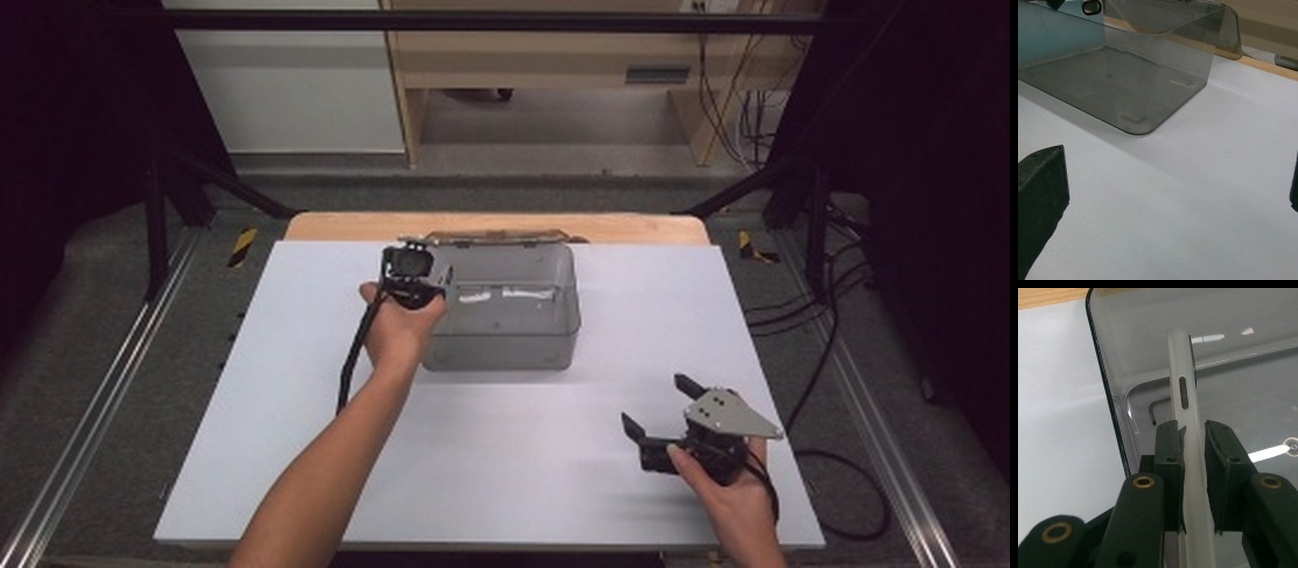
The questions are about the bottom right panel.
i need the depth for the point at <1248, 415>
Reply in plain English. The point at <1248, 415> sits about 0.193 meters away.
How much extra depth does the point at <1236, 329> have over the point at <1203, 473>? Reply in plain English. About 0.132 meters further away.
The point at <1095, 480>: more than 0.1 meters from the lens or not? yes
